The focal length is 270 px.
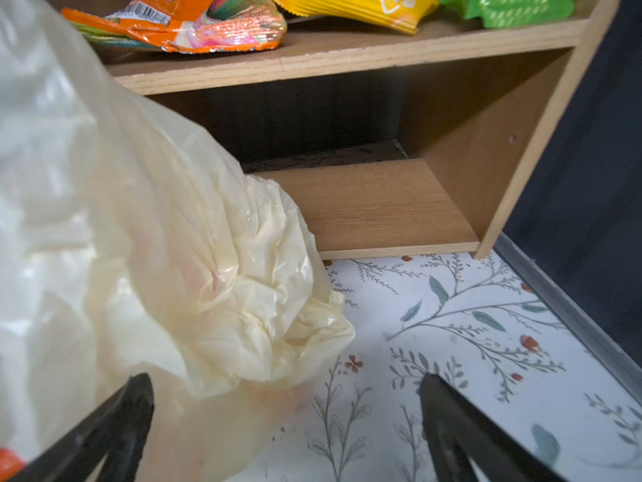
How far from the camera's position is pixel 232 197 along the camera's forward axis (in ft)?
0.43

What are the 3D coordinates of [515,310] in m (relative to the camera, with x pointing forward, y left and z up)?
(0.240, -0.153, -0.052)

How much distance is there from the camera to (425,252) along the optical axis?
0.879ft

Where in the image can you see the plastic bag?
(126, 250)

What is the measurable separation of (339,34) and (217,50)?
7.9 centimetres

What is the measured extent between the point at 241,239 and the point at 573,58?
20.8 cm

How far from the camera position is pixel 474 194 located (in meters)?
0.27

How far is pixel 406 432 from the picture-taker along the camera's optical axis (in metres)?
0.18

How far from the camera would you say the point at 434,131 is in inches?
13.04

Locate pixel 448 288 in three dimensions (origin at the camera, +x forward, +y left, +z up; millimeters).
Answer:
(255, -109, -39)

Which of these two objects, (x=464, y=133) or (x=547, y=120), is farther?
(x=464, y=133)

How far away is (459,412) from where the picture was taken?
0.07 meters

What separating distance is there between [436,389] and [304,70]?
157mm

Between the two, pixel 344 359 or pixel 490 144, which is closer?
pixel 344 359

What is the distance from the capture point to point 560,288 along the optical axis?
302 mm

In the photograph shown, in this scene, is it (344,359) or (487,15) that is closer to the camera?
(487,15)

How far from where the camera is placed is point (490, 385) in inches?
7.82
